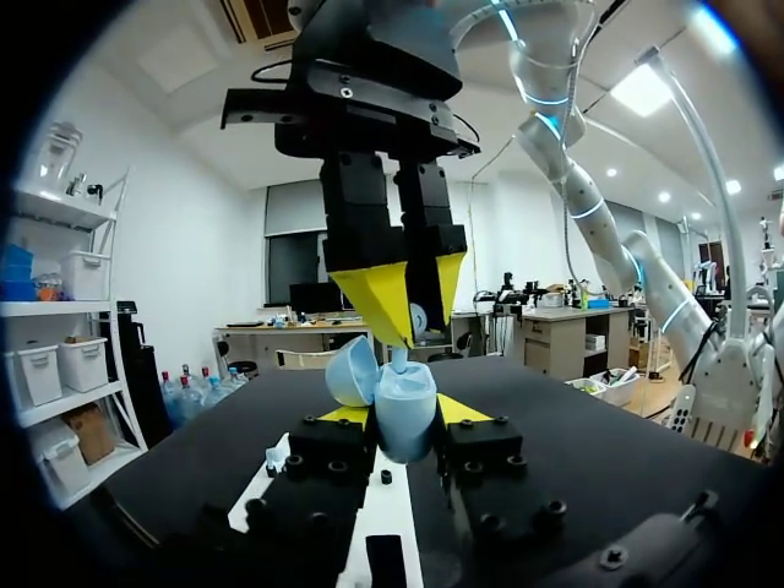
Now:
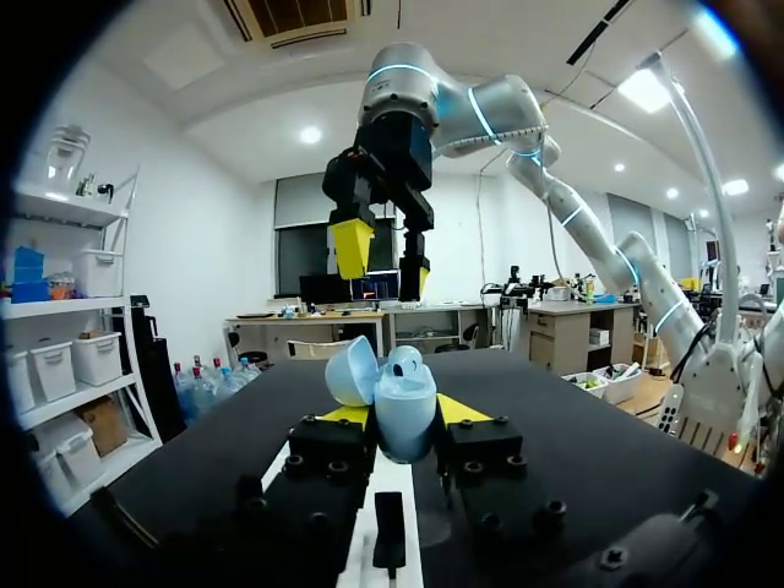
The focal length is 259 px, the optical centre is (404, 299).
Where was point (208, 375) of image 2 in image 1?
[196, 384]
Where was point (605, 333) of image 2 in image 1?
[601, 339]
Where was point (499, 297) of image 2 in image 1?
[492, 304]
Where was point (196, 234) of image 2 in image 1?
[186, 240]
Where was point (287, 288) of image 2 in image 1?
[277, 297]
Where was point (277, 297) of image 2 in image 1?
[267, 305]
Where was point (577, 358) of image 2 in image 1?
[573, 364]
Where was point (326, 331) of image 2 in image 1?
[316, 340]
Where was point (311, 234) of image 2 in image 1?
[302, 243]
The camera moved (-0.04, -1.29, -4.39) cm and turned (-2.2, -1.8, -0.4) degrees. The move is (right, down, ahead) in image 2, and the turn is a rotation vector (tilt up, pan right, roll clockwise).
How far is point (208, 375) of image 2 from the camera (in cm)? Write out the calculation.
Same point in image 1: (196, 384)
Lens distortion: too large to triangulate
Depth by eye ≈ 137.6 cm
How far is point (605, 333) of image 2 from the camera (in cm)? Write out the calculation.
Same point in image 1: (601, 339)
Lens distortion: too large to triangulate
Depth by eye ≈ 166.6 cm
